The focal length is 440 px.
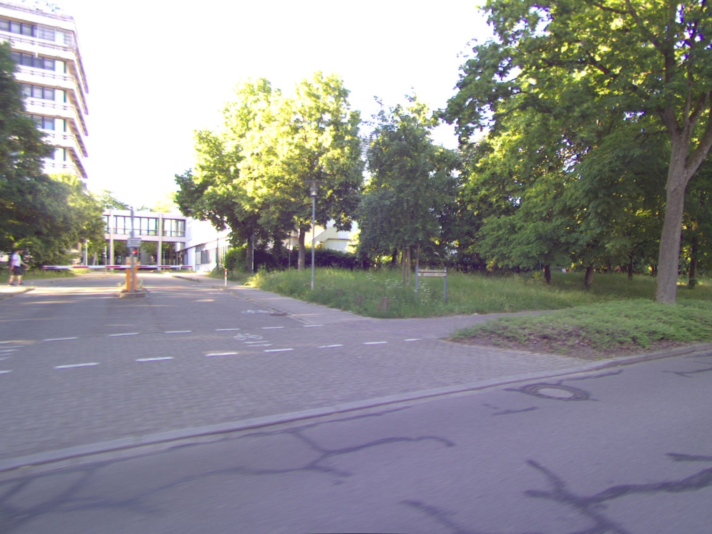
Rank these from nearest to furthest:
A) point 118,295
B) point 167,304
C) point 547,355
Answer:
point 547,355, point 167,304, point 118,295

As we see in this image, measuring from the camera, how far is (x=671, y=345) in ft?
29.2

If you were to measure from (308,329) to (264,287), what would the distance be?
1107 cm

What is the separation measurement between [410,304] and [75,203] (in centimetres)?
3611

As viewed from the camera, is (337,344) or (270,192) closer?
(337,344)

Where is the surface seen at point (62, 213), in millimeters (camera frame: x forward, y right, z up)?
(32442, -21610, 3756)

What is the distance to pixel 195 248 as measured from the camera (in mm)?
68108

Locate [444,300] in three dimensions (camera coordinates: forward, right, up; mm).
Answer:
(13919, 2810, -1027)

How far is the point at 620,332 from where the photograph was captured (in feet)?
27.8

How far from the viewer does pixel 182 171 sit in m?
29.8

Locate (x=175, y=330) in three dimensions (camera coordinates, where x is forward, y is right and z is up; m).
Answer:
(8.69, -3.58, -1.22)

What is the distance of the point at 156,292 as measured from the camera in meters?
16.4

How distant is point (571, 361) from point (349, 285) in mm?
9158

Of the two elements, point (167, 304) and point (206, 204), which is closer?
point (167, 304)

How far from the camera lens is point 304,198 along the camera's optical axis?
23.9 meters

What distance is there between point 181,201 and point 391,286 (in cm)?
2184

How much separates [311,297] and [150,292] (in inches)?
241

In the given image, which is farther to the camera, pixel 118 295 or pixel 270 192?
pixel 270 192

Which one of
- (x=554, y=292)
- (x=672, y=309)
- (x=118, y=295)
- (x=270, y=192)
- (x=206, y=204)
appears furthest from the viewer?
(x=206, y=204)

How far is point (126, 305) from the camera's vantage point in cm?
1212

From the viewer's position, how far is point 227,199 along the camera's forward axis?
27618 millimetres

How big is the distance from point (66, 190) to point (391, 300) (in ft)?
103

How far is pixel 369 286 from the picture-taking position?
46.2ft
